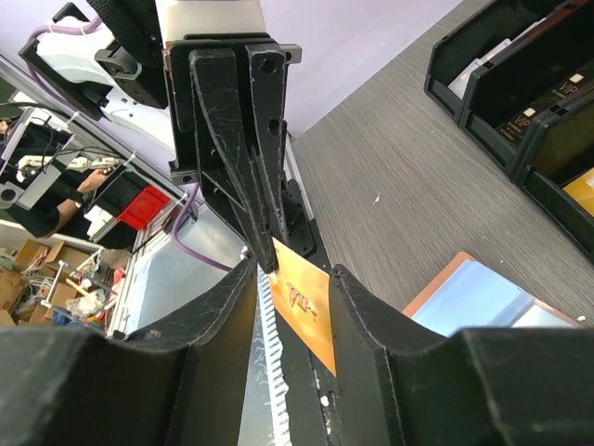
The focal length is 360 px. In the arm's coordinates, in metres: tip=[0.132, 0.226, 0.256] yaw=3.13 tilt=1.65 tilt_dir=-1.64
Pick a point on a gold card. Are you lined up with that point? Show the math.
Gold card: at (300, 288)
Where the gripper would land, going straight down: (485, 420)
Error right in the picture ~ -0.018 m
Error up in the picture ~ 0.014 m
Picture right, in the arm's axes = (cos(yaw), sin(yaw)) = (cos(3.13), sin(3.13)) = (-1.000, 0.012)
Picture up, in the arm's axes = (-sin(yaw), cos(yaw)) = (-0.012, -1.000)
Move = error right * picture right + error up * picture up = -0.018 * (-1.000, 0.012) + 0.014 * (-0.012, -1.000) = (0.018, -0.014) m
Target = tip + move = (0.132, 0.226) + (0.018, -0.014) = (0.150, 0.212) m
Distance to move = sqrt(0.018**2 + (-0.014)**2) = 0.023 m
Lined up (within 0.02 m)? 0.023 >= 0.02, so no
